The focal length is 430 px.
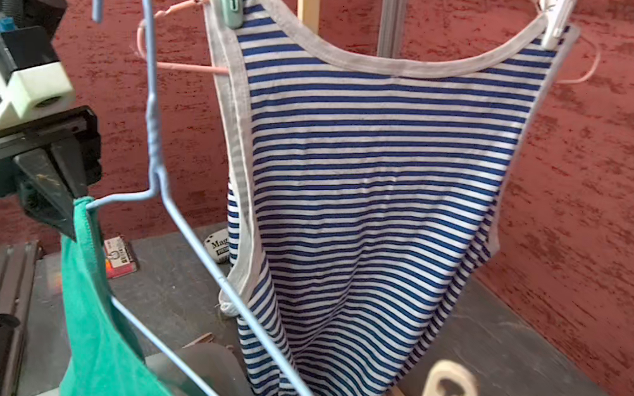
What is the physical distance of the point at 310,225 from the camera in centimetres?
39.2

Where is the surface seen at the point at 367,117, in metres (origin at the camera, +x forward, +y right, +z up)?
(0.359, 0.040, 0.063)

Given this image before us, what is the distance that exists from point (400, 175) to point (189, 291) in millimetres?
433

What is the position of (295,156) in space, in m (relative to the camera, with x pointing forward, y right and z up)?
(0.354, -0.019, 0.032)

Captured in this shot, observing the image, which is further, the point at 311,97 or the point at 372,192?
the point at 372,192

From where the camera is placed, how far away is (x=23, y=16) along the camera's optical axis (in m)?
0.32

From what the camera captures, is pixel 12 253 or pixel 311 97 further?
pixel 12 253

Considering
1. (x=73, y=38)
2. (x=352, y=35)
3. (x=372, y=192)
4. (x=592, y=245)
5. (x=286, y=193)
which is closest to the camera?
(x=286, y=193)

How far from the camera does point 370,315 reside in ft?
1.56

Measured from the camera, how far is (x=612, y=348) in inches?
23.16

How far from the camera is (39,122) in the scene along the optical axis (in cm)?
31.5

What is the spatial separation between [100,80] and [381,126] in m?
0.55

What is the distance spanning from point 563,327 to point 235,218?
539 millimetres

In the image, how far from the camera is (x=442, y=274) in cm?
43.2

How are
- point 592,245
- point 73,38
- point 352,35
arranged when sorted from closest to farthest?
point 592,245 → point 73,38 → point 352,35

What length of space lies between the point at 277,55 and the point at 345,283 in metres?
0.23

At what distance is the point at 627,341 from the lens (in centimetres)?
57.0

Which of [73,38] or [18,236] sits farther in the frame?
[18,236]

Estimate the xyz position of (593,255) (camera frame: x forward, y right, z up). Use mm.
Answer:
(591, 358, -71)

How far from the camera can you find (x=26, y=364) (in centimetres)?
54.2

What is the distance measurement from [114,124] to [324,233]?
0.52 meters

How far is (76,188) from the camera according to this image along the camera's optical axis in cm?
31.2

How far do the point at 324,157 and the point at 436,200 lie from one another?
0.435 ft
